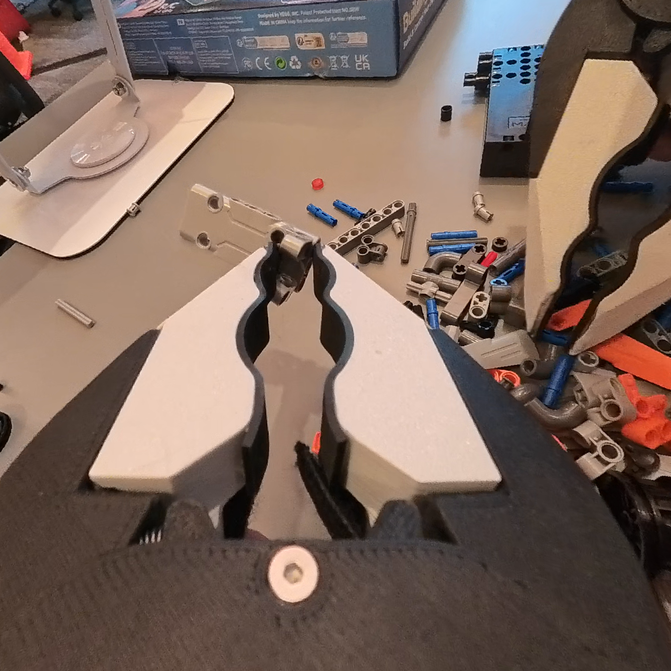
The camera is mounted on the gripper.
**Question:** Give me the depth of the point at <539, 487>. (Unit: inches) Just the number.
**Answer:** 2.7

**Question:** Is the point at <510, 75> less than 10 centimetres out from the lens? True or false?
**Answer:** False.

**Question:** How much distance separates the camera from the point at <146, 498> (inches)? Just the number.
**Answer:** 2.4

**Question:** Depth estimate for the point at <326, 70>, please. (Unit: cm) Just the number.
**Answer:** 32.6

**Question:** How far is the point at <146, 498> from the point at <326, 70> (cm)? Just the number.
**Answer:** 36.8

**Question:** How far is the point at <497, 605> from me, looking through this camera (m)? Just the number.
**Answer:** 0.052

